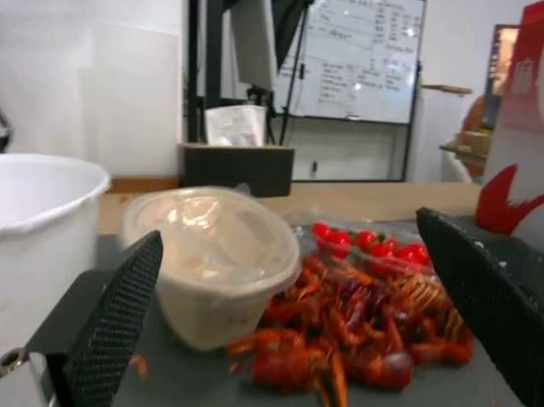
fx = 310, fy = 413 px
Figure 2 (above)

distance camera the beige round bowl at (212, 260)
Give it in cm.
31.2

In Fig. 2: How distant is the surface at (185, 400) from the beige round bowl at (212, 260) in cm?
12.0

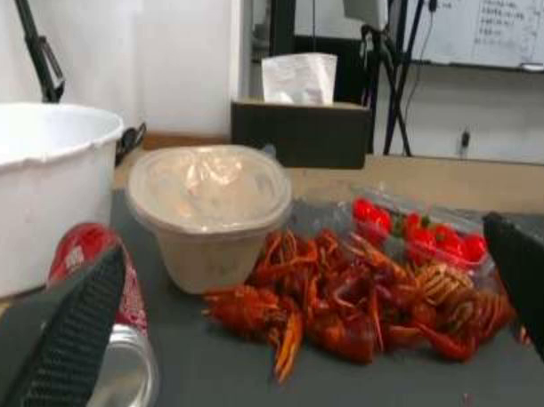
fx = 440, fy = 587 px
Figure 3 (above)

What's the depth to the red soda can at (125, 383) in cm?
23.5

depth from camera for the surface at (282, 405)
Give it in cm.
27.4

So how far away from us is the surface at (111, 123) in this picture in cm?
46.6

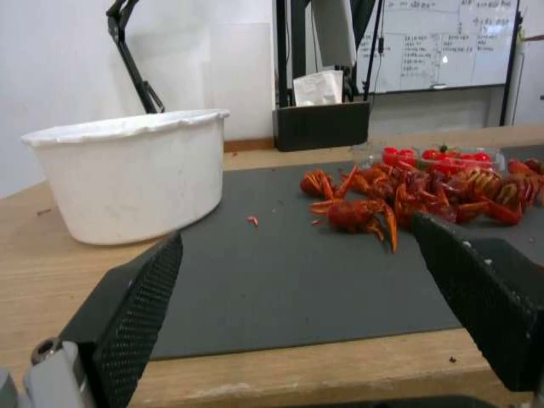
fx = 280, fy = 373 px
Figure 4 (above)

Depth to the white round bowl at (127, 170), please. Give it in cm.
26.3

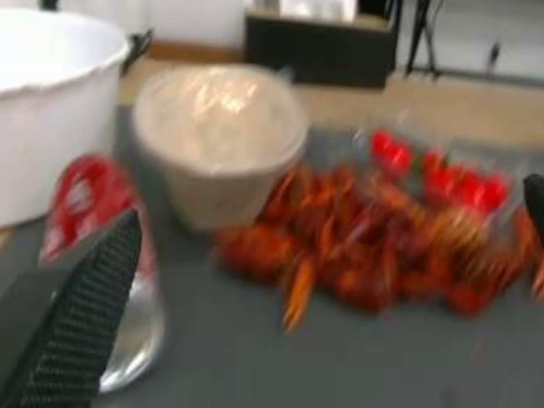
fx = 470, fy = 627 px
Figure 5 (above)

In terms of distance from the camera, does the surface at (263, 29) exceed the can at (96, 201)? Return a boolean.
true

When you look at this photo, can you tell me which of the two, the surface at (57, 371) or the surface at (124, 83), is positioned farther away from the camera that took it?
surface at (124, 83)

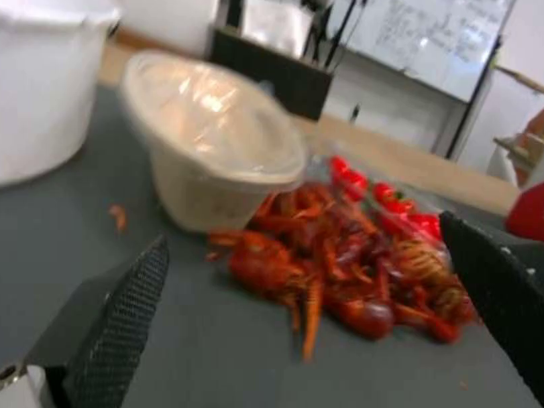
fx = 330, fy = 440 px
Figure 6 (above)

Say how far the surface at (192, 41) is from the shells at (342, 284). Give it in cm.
49.9

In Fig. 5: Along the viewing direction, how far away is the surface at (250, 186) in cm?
35.0

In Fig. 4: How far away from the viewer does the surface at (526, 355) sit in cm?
6.7

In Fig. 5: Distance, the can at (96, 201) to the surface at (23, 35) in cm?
27.2

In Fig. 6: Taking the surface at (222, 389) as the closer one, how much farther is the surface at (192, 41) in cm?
43.7

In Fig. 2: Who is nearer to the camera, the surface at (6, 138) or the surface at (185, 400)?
surface at (185, 400)

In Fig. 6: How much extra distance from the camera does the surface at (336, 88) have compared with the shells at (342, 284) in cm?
252.8

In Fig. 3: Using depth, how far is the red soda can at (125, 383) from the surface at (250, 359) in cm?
10.0

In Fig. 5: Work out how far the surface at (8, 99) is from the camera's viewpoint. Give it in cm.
32.5

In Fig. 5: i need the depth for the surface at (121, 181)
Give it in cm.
32.7

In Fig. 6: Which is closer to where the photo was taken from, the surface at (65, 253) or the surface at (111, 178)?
surface at (65, 253)

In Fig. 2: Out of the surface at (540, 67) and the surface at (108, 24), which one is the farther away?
surface at (108, 24)

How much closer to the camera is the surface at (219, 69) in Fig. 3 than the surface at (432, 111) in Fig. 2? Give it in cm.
235.6

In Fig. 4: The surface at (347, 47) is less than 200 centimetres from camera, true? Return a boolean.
true

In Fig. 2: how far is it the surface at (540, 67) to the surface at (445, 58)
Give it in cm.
316.5

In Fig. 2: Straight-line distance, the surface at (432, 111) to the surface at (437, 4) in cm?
76.4

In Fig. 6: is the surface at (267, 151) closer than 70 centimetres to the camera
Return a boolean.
true

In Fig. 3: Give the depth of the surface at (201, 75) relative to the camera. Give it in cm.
74.8

